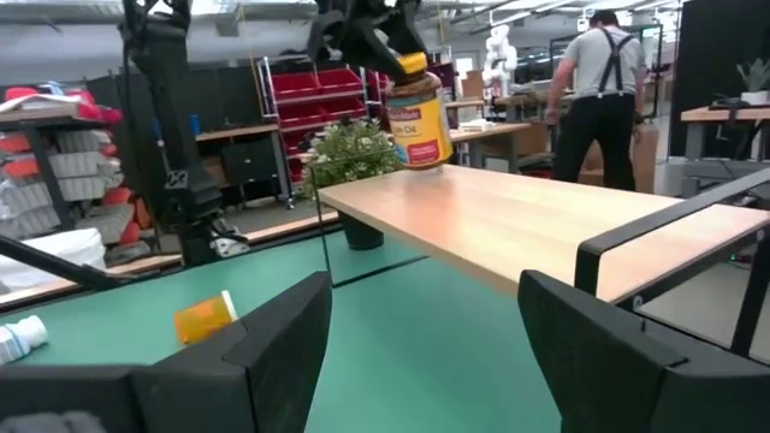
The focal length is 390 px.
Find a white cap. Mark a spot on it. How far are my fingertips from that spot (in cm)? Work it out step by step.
Where the fingertips would meet: pixel (424, 284), depth ~ 10.9 cm
White cap: pixel (30, 328), depth ~ 48.1 cm
Forward = object depth - fingertip depth = 48.1 - 10.9 = 37.2 cm
Right of the fingertips ~ -45.5 cm
Down from the fingertips ~ 12.0 cm
Straight-line distance = sqrt(forward**2 + right**2 + down**2) = sqrt(37.2**2 + (-45.5)**2 + 12.0**2) = 60.0 cm
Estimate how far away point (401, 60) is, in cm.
45.6
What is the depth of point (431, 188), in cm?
44.7
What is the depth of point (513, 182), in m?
0.43
